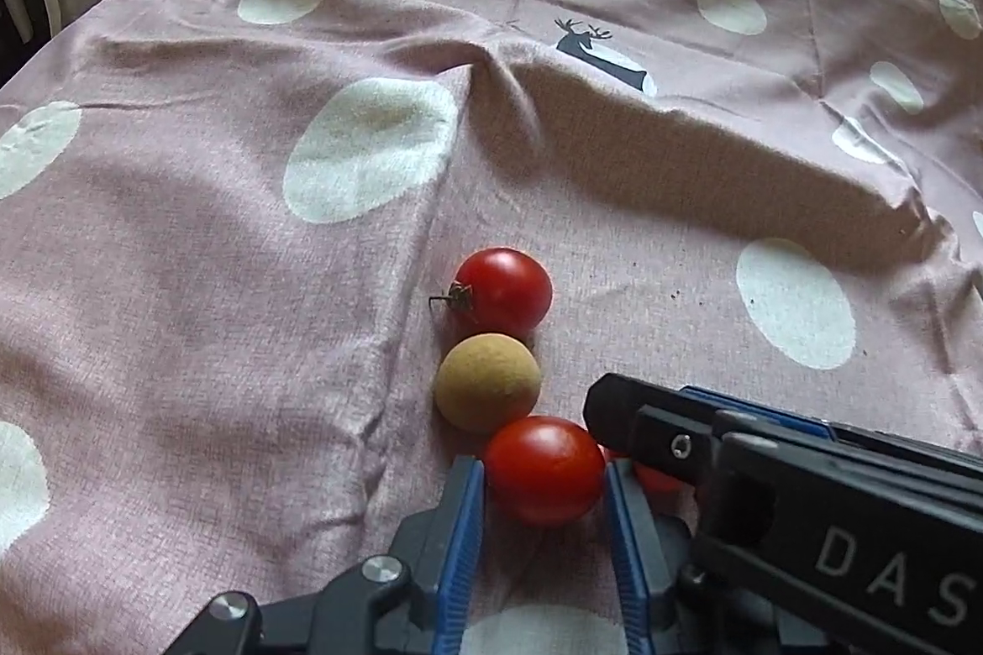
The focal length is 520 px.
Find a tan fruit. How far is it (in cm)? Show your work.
Position in the image: (487, 380)
Edges: (437, 410), (533, 355)
Span in pixels = √((533 - 437)² + (410 - 355)²) = 111 px
Actual span ≈ 2.9 cm
Depth = focal length × actual span / span in pixels = 520 × 2.9 / 111 = 13.6 cm
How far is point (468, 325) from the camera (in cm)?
14.6
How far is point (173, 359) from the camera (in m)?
0.12
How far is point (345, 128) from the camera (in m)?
0.16
